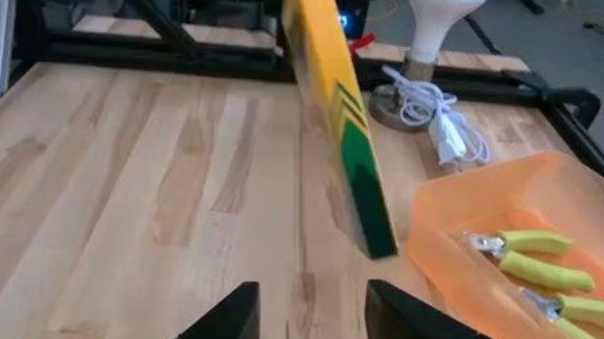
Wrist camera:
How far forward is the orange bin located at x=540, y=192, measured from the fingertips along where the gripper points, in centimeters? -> ~32.7 centimeters.
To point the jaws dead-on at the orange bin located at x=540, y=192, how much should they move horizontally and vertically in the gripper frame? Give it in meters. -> Right by 0.251 meters and down by 0.064 meters.
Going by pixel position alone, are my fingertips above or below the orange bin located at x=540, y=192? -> Below.
